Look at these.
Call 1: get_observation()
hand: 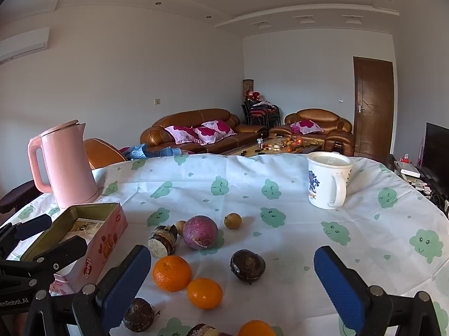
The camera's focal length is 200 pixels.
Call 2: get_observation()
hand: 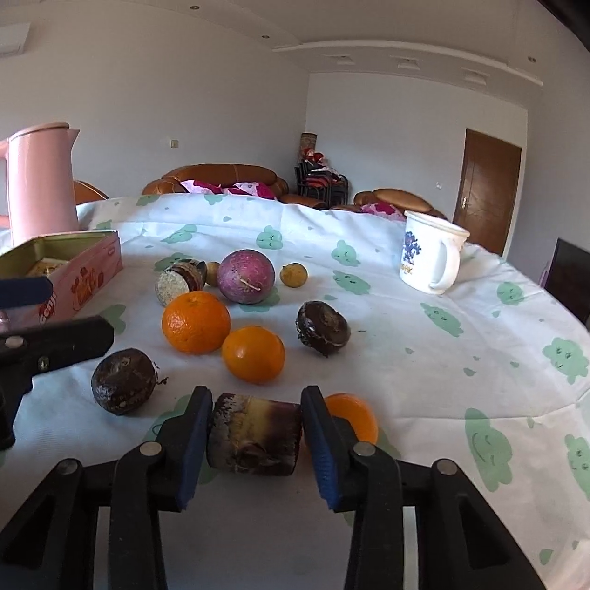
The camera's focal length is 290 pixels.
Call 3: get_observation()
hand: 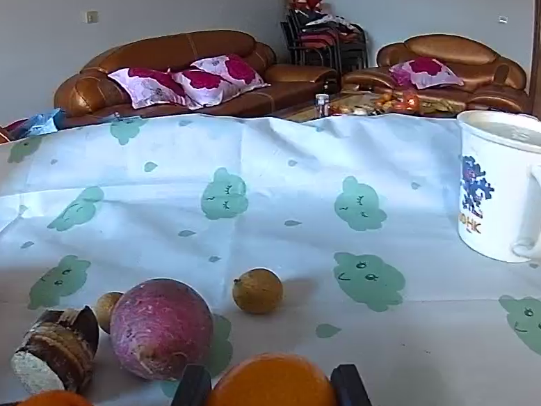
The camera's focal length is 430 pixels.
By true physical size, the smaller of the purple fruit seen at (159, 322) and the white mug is the purple fruit.
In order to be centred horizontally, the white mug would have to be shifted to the left.
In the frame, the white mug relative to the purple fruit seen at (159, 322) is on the right.
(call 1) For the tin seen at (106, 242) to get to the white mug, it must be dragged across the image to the right.
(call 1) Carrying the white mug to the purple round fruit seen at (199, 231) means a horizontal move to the left in the frame.
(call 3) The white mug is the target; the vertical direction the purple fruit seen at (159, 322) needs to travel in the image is up.
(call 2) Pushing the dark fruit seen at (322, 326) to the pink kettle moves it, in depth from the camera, farther
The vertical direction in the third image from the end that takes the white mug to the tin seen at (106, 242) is down.
